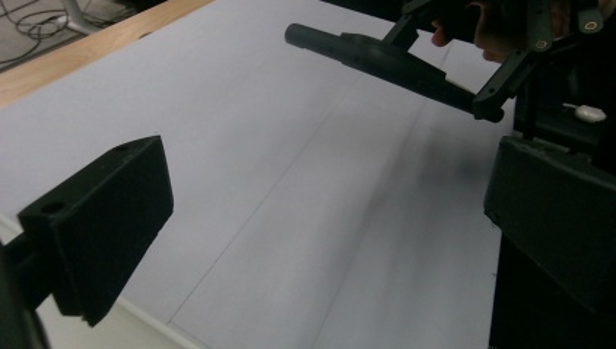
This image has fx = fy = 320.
the spot at pixel (x=145, y=227) camera depth (cm): 7.7
distance between the spot at pixel (x=545, y=178) and the spot at pixel (x=143, y=212) (cm): 9.4
range the spot at pixel (x=400, y=43) to the spot at pixel (x=286, y=260) (cm): 19.1
